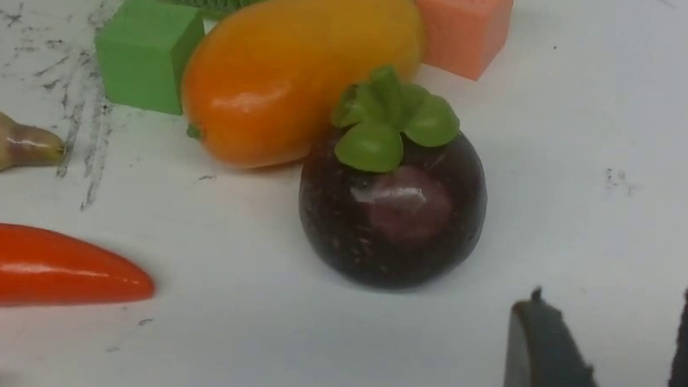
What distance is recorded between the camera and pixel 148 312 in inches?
10.46

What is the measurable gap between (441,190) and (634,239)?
9.4 centimetres

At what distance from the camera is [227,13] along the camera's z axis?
0.368m

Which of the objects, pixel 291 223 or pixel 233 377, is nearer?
pixel 233 377

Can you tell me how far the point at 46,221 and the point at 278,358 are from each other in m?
0.109

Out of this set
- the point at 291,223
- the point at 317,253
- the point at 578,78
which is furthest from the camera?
the point at 578,78

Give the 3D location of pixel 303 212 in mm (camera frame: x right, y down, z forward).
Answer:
(-14, 6, 263)

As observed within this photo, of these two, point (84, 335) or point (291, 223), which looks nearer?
point (84, 335)

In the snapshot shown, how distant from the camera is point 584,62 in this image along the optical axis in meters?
0.369

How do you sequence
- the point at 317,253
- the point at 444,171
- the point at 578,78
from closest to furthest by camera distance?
the point at 444,171
the point at 317,253
the point at 578,78

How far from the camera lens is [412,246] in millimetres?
244

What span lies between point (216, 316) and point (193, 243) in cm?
3.5

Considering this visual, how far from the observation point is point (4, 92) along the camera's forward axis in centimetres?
35.0

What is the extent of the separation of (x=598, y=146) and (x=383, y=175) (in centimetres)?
13.1

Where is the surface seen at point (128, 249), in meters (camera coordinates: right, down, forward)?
(-0.079, 0.021, 0.285)

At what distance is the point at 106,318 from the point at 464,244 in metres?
0.122

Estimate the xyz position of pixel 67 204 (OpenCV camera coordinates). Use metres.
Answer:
(-0.108, 0.004, 0.301)

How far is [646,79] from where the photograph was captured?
14.15 inches

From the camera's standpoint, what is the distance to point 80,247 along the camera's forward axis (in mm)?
264

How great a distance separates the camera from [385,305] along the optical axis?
270mm

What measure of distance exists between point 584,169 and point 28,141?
0.223 m

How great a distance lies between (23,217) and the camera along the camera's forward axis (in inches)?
11.65

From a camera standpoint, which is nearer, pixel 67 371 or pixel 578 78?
pixel 67 371
